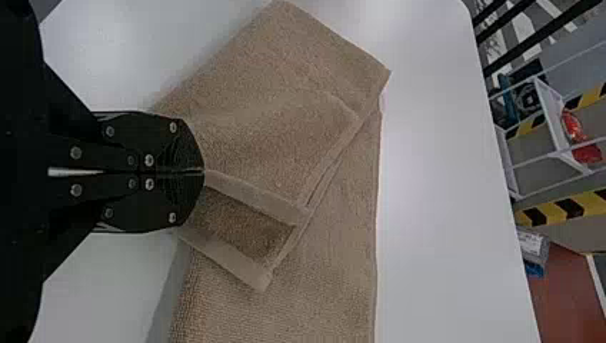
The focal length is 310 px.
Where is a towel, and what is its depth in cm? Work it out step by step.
Position in the image: (275, 105)
Edges: (182, 85), (329, 184)
Span in the image = √((329 - 182)² + (184 - 85)²) = 177 px
Real span ≈ 16.0 cm
Distance = focal length · real span / span in the image = 310 · 16.0 / 177 = 28.0 cm
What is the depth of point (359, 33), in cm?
45.9
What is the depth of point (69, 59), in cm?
23.9
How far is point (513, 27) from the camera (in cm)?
334.6
